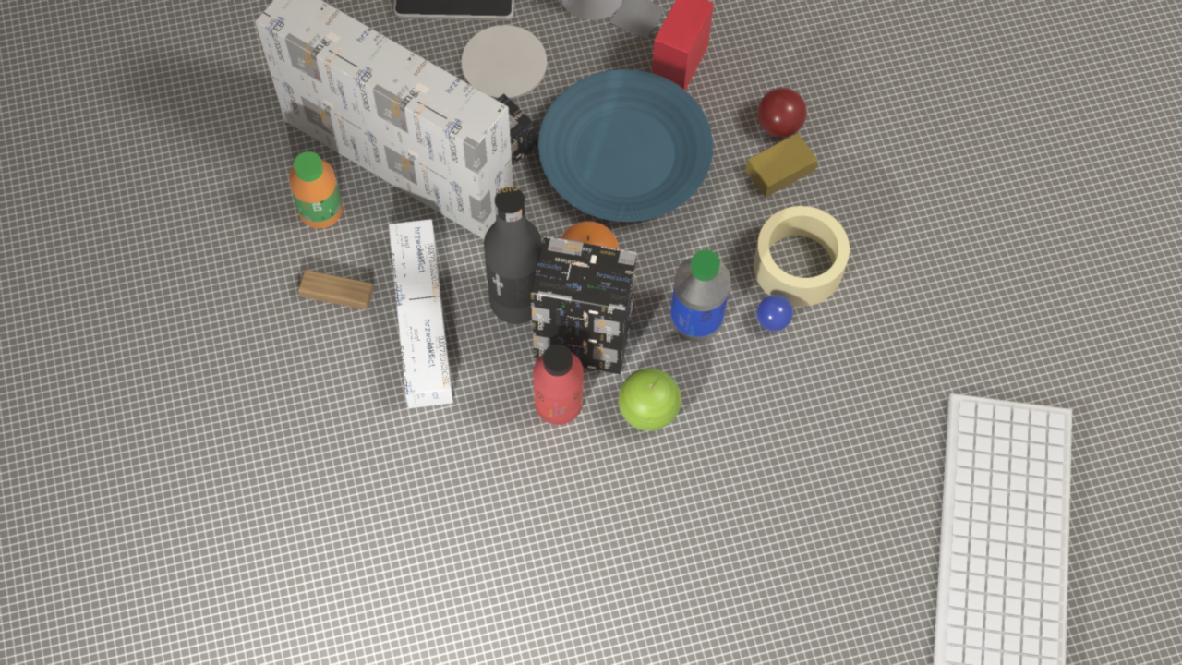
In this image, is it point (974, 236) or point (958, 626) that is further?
point (974, 236)

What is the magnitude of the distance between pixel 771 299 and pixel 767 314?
0.68 inches

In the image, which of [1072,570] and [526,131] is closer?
[1072,570]

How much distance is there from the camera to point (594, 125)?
6.415ft

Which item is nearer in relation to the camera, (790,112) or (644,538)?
(644,538)

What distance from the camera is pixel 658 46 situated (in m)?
1.91

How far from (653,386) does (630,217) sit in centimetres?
22.2

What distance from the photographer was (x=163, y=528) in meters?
1.76

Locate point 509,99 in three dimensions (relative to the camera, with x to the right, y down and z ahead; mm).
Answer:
(-93, -264, 1919)

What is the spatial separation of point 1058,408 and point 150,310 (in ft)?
3.24

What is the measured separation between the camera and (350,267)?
1883mm

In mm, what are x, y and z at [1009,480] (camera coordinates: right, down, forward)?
(439, 155, 1776)

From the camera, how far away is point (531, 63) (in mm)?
1988

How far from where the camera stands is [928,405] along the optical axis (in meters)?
1.82

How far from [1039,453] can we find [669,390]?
1.303 feet

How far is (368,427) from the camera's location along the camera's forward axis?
1808mm

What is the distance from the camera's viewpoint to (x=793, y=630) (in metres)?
1.72
